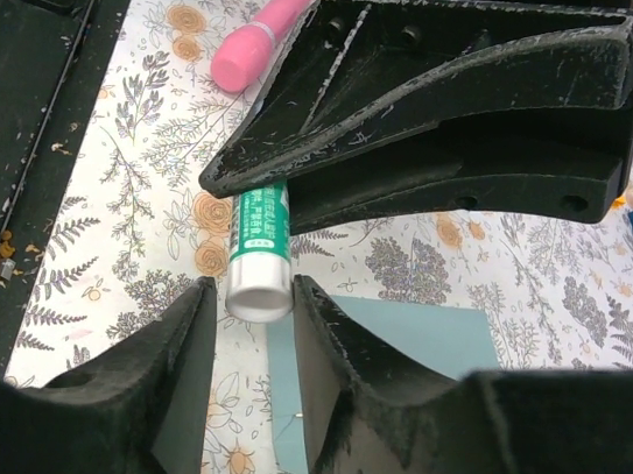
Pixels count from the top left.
1. How wide should I open the fingers to get around the glue stick at x=259, y=278? Use centimeters.
1.7 centimetres.
2. So how far away from us is the glue stick at x=259, y=278 in this picture?
1: 6.6 centimetres 2: 14.0 centimetres 3: 3.1 centimetres 4: 1.5 centimetres
2
3. how long is the glue stick at x=259, y=278
1: 1.9 centimetres 2: 4.2 centimetres
2
